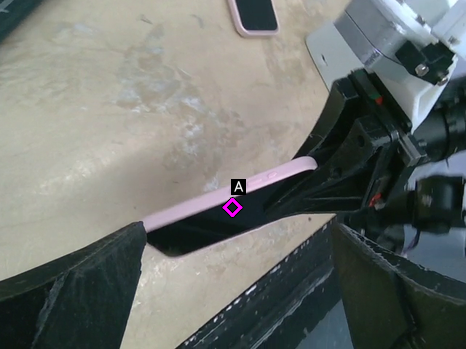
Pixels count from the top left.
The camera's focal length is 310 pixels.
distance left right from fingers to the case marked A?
left by 0.3 inches
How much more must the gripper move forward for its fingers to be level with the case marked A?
2.3 inches
